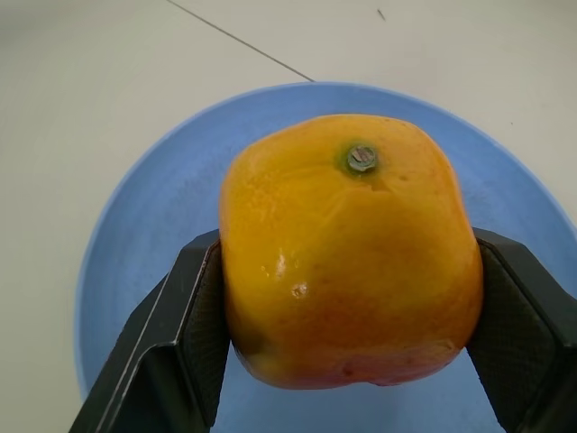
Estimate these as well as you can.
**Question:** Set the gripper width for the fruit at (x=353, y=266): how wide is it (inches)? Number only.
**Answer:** 2.1

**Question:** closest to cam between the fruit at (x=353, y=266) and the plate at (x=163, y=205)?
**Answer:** fruit

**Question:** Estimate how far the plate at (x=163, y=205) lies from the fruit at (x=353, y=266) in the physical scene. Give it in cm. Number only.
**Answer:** 11.7

